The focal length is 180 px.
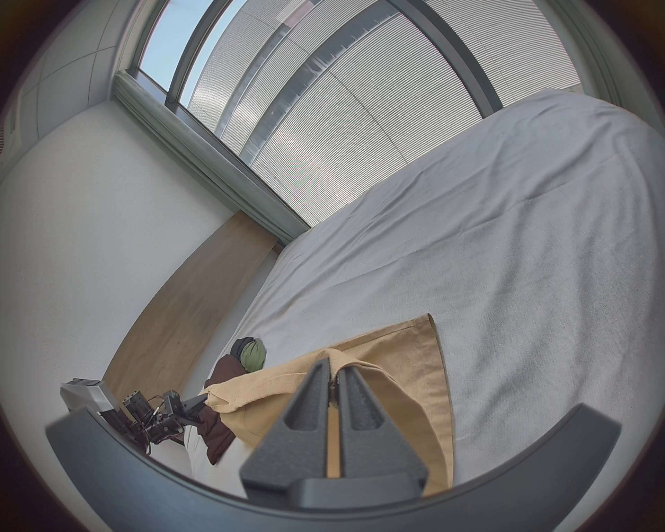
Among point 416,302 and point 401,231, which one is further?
point 401,231

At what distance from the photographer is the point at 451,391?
0.15 meters

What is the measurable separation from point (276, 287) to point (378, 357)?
0.69 m

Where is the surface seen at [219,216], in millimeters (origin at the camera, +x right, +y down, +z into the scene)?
(-840, -377, 1180)

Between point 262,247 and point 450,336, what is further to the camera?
point 262,247

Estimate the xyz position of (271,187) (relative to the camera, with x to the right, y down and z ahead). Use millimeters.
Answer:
(-451, -590, 1219)

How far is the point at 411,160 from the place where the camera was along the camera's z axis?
873mm

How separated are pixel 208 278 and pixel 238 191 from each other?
2.068 feet

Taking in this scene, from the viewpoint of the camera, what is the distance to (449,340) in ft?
0.63

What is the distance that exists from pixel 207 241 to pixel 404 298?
1.21m

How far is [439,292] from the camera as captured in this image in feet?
0.82

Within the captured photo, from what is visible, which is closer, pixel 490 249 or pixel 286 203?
pixel 490 249

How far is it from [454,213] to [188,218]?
4.740 ft

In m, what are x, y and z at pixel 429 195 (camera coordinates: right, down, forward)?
(0.272, -0.198, 0.440)

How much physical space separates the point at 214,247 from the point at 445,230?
4.052ft

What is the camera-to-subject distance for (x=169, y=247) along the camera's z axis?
86.7cm

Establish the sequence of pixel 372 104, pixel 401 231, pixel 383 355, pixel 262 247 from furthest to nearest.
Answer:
pixel 262 247 > pixel 372 104 > pixel 401 231 > pixel 383 355

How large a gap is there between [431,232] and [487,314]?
0.707 feet

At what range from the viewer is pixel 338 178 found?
106.6 cm

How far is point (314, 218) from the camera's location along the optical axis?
4.351 feet

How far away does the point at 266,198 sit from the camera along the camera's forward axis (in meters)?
1.16

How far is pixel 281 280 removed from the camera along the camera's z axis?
0.87 metres

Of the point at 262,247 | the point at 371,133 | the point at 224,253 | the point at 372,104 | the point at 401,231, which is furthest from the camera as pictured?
the point at 262,247
